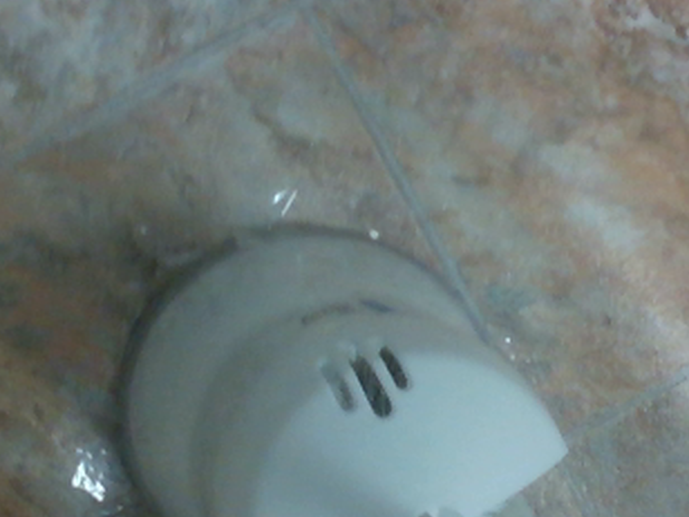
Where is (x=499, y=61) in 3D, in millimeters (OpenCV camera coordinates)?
(25, -32, 220)

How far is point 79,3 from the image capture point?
8.18 inches

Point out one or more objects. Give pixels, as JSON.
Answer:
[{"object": "holder", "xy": [300, 392]}]

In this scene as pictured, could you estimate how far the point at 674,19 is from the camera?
8.85 inches

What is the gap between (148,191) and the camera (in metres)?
0.213

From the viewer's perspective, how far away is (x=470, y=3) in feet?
0.716

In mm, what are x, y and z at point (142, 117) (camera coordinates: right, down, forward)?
(-32, -22, 211)

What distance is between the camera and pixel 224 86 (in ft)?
0.699

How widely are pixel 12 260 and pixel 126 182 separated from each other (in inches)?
0.84

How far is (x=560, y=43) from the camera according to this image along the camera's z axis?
0.222 metres

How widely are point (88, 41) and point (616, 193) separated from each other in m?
0.089

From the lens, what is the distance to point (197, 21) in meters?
0.211

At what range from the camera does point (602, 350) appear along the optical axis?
22.7cm

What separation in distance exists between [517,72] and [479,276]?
0.110ft
